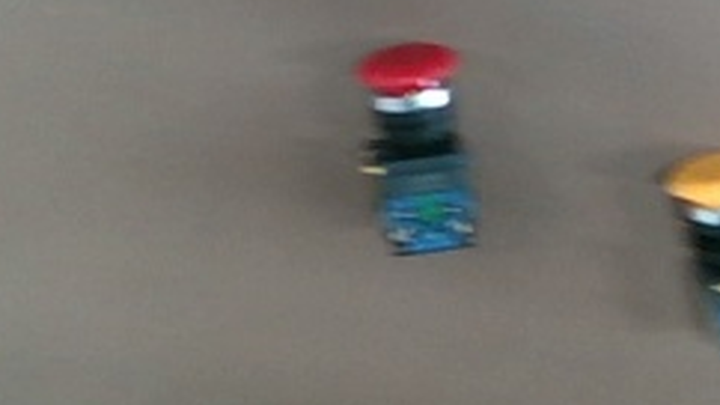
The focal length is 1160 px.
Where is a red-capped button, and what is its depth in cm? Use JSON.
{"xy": [406, 67], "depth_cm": 43.8}
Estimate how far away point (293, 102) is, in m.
0.463
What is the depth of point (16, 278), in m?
0.479
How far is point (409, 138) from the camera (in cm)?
44.2
